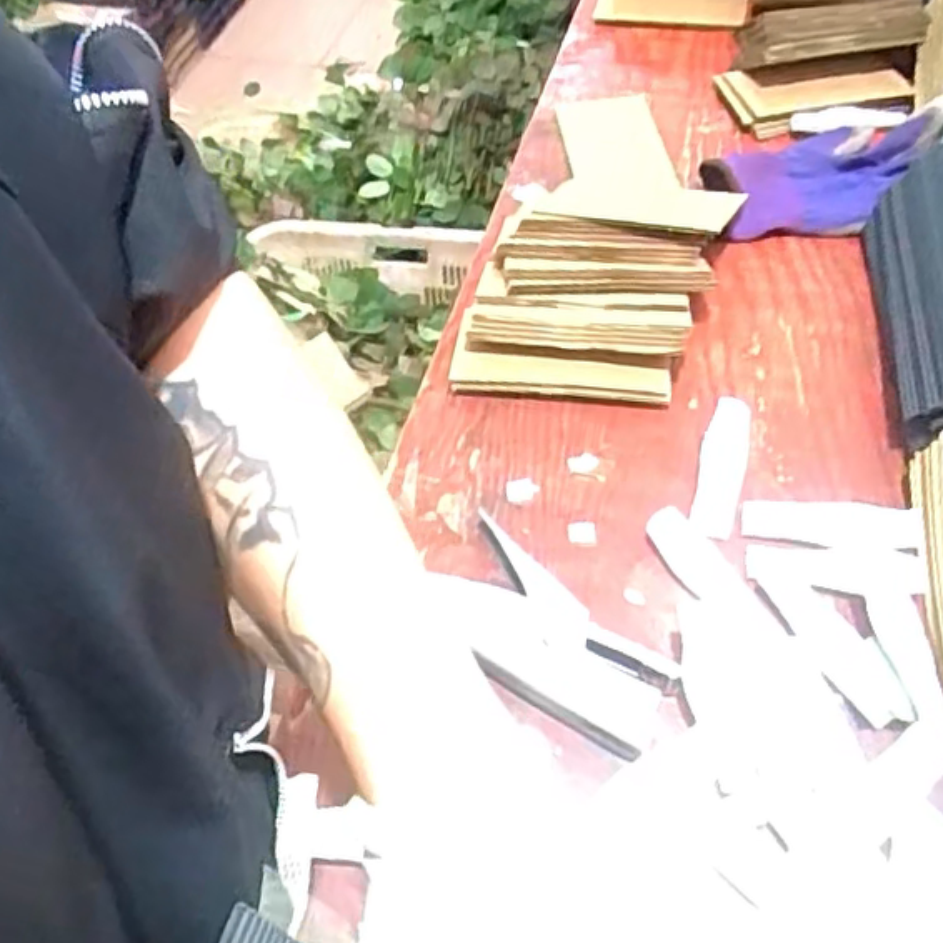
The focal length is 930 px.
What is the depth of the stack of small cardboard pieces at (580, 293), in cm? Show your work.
Edges: (473, 295), (691, 332)
True span ≈ 15.1 cm
Apparent span = √((691 - 473)² + (332 - 295)²) = 221 px
Distance = focal length · true span / apparent span = 930 · 15.1 / 221 = 63.5 cm
